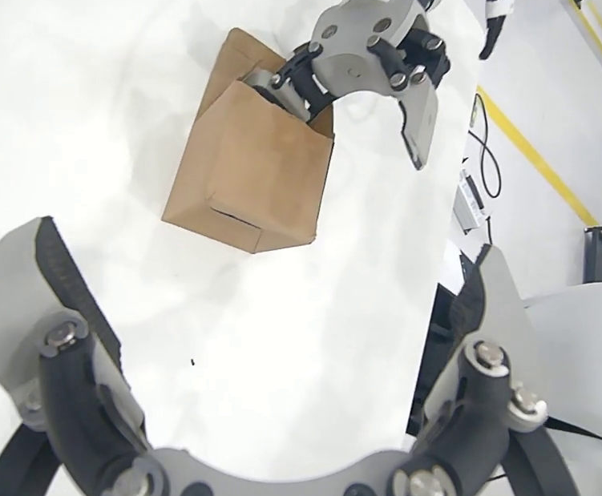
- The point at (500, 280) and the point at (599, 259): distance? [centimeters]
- 252.8 cm
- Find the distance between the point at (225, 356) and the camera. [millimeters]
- 290 mm
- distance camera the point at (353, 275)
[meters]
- 0.383 m
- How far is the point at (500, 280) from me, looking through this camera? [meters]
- 0.109 m
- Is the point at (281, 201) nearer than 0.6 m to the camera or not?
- Yes
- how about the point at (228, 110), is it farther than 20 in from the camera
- No
